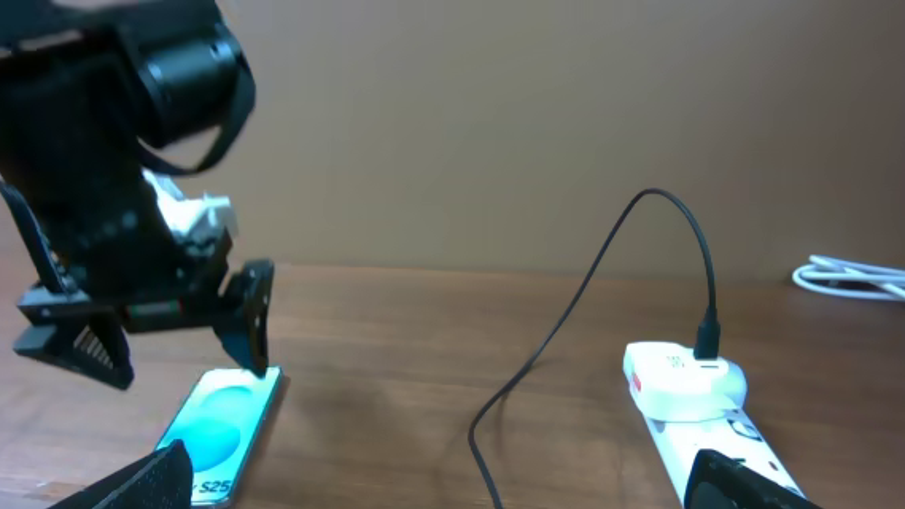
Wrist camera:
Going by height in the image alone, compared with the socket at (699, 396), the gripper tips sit lower.
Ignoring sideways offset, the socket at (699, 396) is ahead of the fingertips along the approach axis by 201 mm.
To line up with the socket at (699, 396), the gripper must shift right.
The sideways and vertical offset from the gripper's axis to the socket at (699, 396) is 167 mm to the right and 132 mm down.
